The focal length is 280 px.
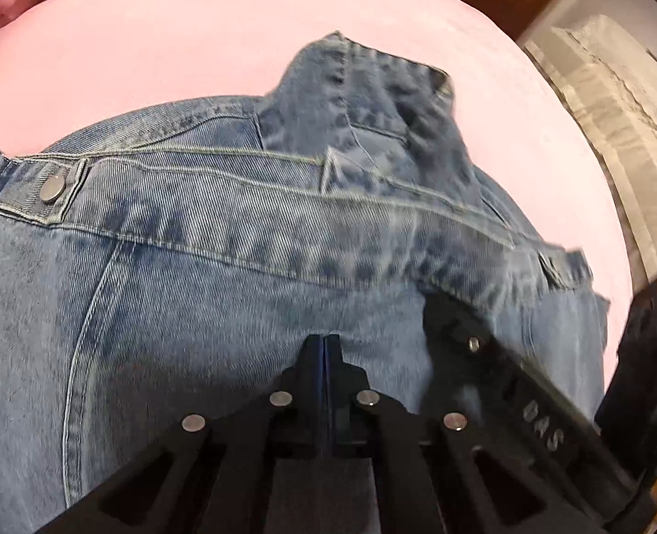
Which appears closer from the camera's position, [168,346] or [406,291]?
[168,346]

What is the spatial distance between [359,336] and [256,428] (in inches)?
2.93

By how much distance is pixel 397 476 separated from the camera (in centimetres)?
4.7

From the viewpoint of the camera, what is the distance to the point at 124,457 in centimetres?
7.4

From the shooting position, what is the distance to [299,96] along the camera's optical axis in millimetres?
139

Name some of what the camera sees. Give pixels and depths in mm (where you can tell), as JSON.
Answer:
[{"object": "blue denim jacket", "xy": [192, 258], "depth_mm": 106}, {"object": "metal snap button", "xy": [53, 188]}, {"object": "pink bed", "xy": [169, 56], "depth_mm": 129}]

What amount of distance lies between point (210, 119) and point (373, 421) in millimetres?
148

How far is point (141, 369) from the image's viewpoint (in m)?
0.090

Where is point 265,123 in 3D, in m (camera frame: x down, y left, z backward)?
(-0.075, 0.033, -0.130)

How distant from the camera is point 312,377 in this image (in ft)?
0.290

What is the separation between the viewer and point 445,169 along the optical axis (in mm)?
162

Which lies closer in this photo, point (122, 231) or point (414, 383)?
point (122, 231)

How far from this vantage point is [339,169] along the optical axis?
0.132 meters

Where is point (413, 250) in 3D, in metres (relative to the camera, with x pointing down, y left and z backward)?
(-0.008, -0.043, -0.137)

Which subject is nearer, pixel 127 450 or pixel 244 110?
pixel 127 450

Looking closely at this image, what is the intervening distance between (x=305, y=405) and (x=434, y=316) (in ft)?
0.301

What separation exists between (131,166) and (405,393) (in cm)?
17.3

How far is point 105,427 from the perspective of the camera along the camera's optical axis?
7.5 centimetres
